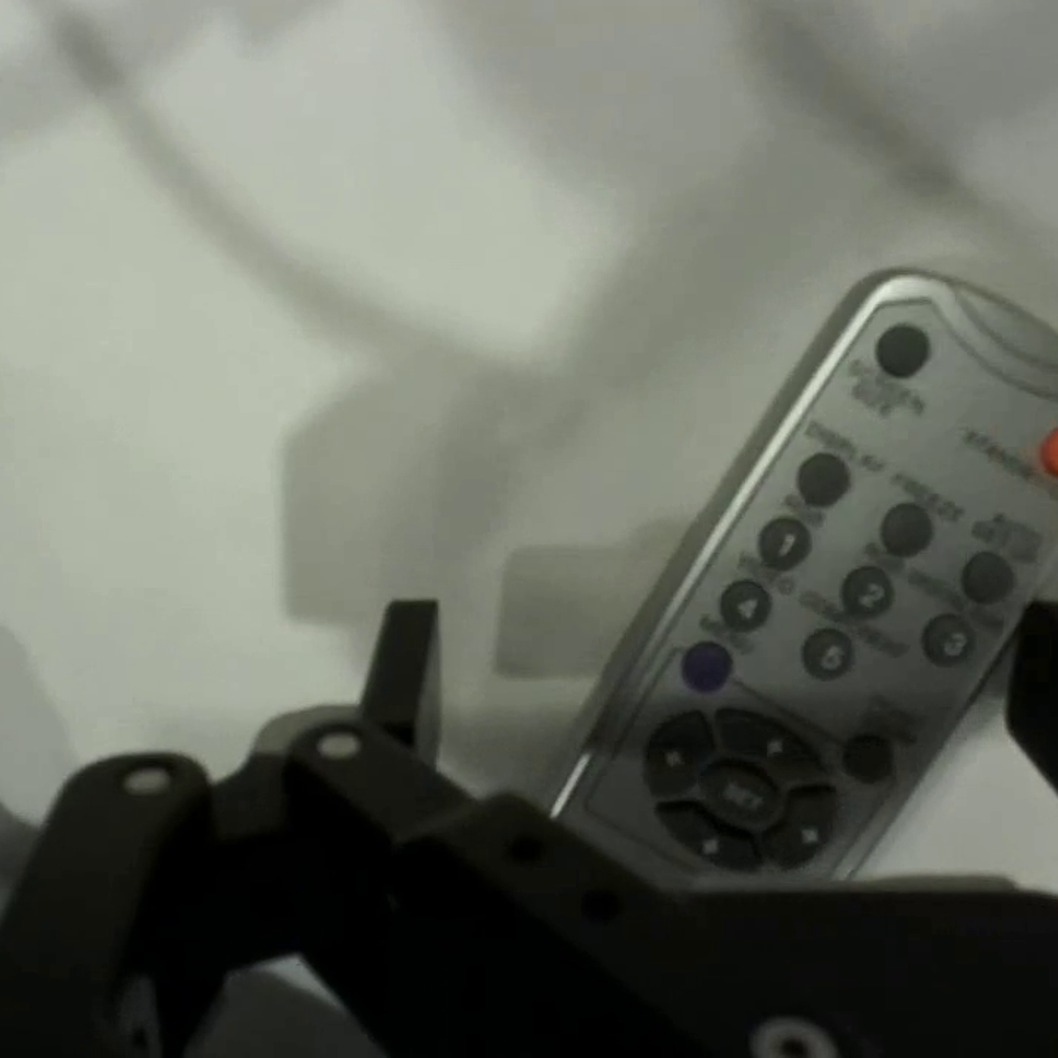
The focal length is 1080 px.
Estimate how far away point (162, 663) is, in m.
0.18
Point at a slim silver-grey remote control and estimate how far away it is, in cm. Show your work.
Location: (916, 497)
Edges: (707, 509), (979, 688)
Span in pixels = sqrt((979 - 707)^2 + (688 - 509)^2) = 326 px
Real span: about 4.7 cm
Depth = focal length * real span / span in pixels = 1080 * 4.7 / 326 = 15.6 cm
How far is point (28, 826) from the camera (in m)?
0.19
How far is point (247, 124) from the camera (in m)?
0.16
